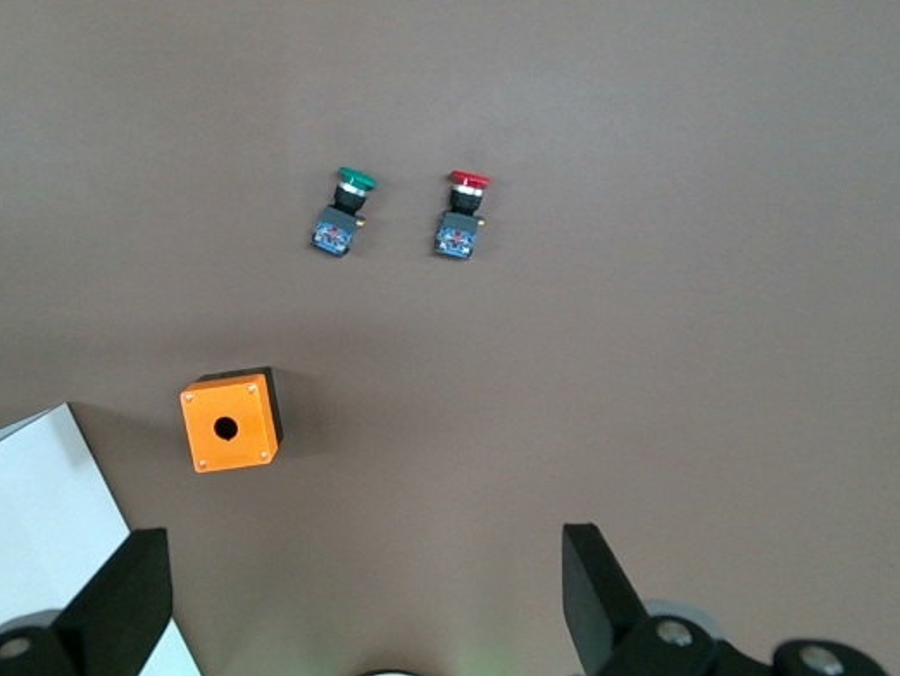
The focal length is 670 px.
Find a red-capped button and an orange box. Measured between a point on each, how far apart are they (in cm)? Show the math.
Red-capped button: at (462, 178), depth ≈ 61.8 cm
Orange box: at (231, 419), depth ≈ 61.5 cm
Difference across the image ≈ 30.8 cm
Depth difference = 61.8 - 61.5 = 0.3 cm
Straight-line distance = √(difference across the image² + depth difference²) = √(30.8² + 0.3²) = 30.8 cm
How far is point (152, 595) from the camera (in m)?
0.141
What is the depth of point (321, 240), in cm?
62.2
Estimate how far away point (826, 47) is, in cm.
61.9
